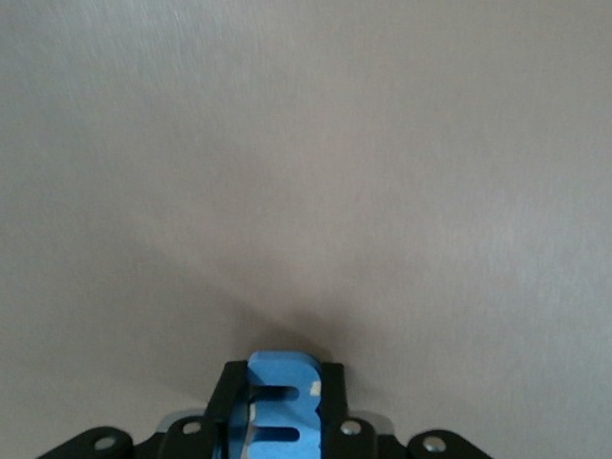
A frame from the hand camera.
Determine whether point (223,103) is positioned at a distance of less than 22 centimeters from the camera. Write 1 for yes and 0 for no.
1
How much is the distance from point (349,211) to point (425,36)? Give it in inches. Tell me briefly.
Straight-line distance, point (349,211) to point (425,36): 2.3 inches.
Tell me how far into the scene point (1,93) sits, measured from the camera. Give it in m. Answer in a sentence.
The z-distance from the camera to point (1,93) is 0.152 meters.
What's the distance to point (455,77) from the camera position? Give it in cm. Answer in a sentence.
The distance between the lens and point (455,77) is 14.6 centimeters.
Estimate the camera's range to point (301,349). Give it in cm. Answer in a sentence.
In camera coordinates, point (301,349) has a depth of 15.9 centimeters.
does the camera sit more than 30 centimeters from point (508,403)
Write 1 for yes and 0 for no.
0
